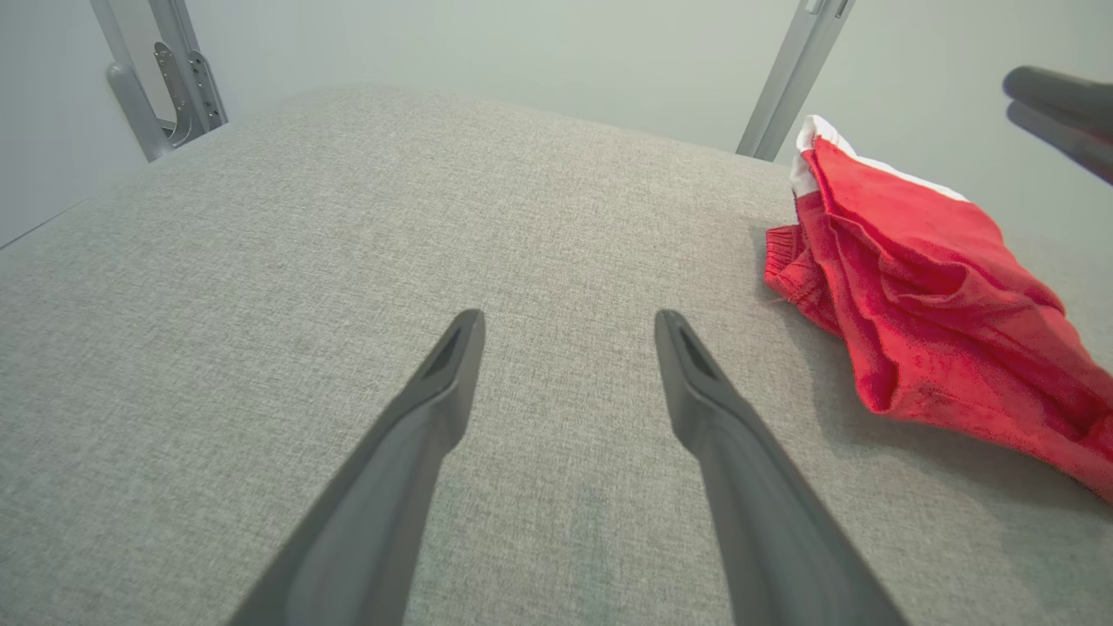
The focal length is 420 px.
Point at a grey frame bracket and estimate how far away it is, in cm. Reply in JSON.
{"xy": [775, 114], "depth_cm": 66.2}
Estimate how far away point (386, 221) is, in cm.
23.8
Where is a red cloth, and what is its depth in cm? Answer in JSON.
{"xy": [894, 268], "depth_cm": 16.9}
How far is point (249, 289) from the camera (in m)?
0.193
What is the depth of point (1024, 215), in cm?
67.9
